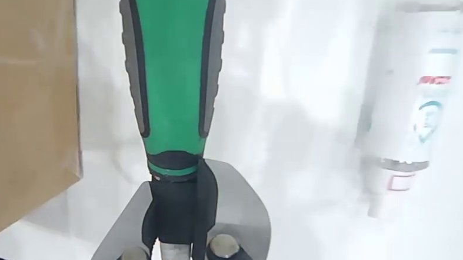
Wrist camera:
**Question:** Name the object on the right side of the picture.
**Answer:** A white bottle

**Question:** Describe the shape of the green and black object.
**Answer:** It is long and tapers gently, getting narrower toward the bottom.

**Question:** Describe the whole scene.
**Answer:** A green and black handle-like object extends down from the top of the view toward a dark and grey gripper at the bottom. A white bottle with a narrow tip pointing down is on the right, and a flat-looking brown object is at the left edge. The background is a plain, pale surface.

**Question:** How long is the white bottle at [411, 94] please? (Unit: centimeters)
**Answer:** approximately 15.3 centimeters

